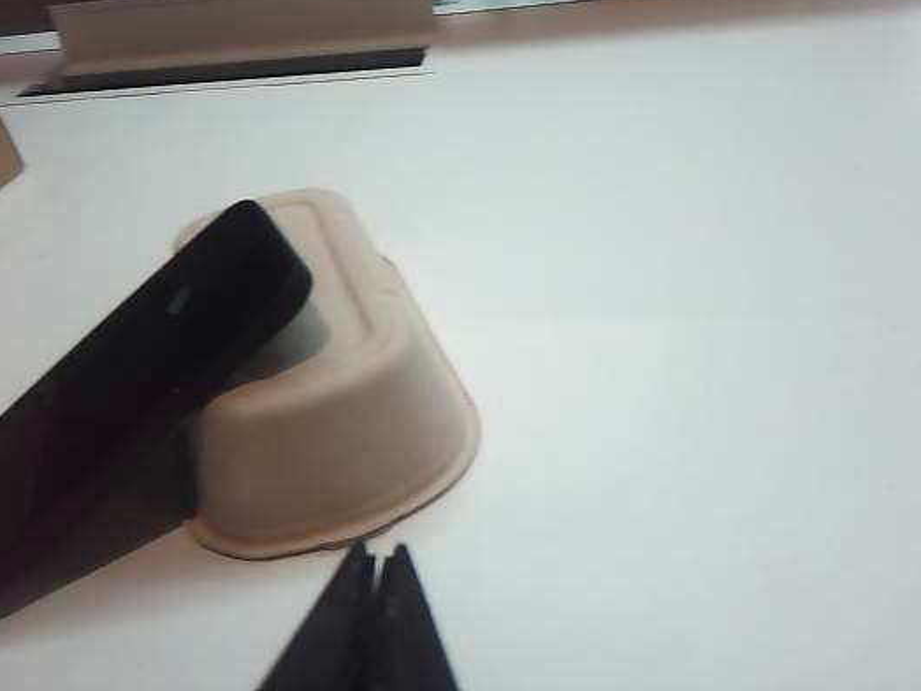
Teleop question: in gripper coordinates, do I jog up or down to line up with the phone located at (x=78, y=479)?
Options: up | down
down
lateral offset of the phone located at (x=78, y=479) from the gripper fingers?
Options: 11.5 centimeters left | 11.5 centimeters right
11.5 centimeters left
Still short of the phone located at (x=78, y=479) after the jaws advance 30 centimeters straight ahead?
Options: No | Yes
No
